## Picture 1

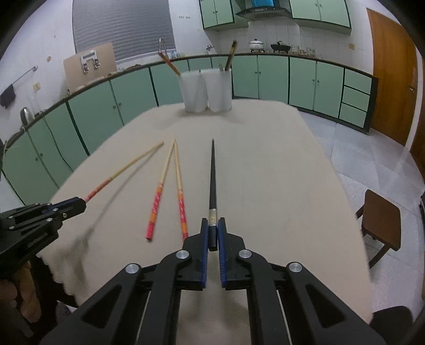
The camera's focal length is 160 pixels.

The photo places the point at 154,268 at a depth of 74 millimetres.
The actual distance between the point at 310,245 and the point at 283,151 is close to 175 millimetres.
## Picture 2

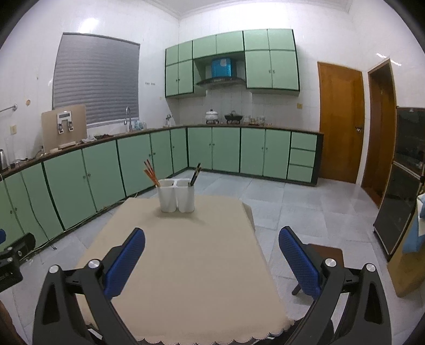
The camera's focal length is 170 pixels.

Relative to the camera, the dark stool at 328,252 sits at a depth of 697 millimetres.
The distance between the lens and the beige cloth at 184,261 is 412 millimetres.
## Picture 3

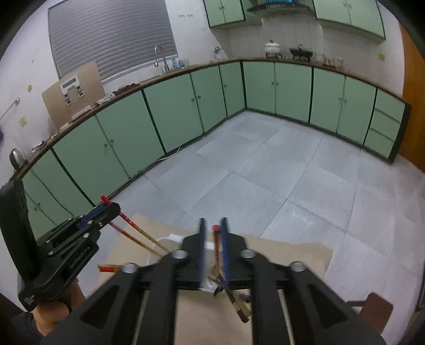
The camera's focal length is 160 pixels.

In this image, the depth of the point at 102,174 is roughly 1183 millimetres.
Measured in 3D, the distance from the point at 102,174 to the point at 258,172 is 1325 millimetres.
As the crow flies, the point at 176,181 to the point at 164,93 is 805 millimetres.
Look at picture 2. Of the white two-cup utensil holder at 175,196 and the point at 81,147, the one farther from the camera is the point at 81,147.
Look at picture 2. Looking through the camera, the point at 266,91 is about 2269 millimetres away.
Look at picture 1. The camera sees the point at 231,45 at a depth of 2252 millimetres.
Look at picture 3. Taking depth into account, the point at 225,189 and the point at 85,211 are 1299 millimetres apart.
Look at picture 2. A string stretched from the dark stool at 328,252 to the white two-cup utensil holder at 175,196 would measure 884 millimetres.
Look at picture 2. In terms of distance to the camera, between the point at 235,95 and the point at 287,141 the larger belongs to the point at 235,95.
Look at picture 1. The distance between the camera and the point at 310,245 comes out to 134 millimetres.
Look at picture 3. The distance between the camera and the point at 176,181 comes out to 1363 millimetres.
